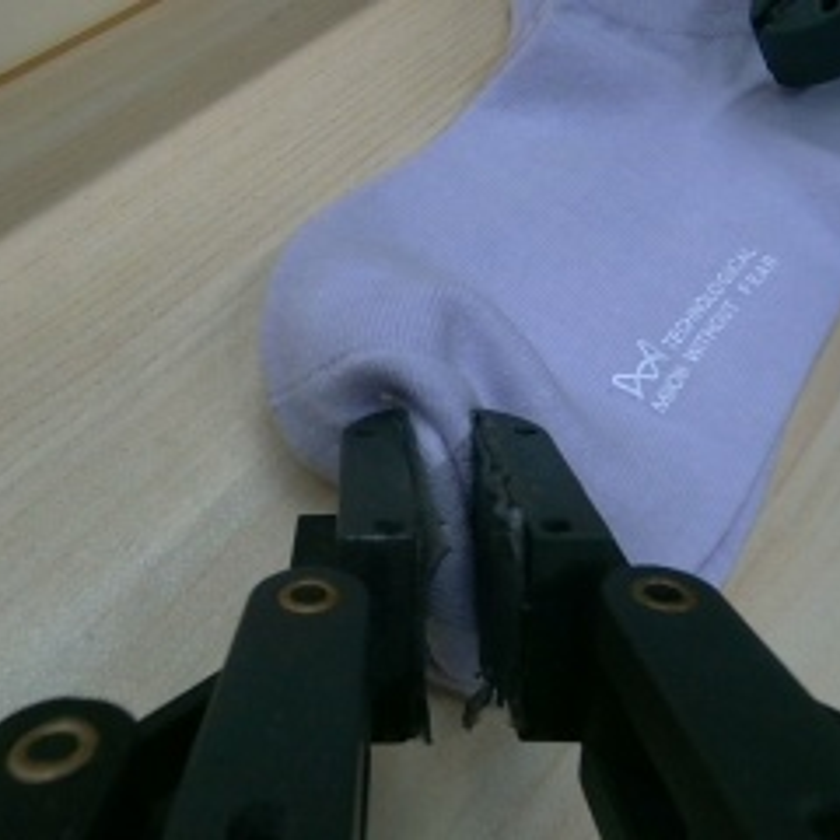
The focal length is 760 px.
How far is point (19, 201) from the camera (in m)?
0.136
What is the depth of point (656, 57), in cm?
16.9
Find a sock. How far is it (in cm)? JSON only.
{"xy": [586, 274], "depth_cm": 13.0}
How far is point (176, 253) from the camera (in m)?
0.135
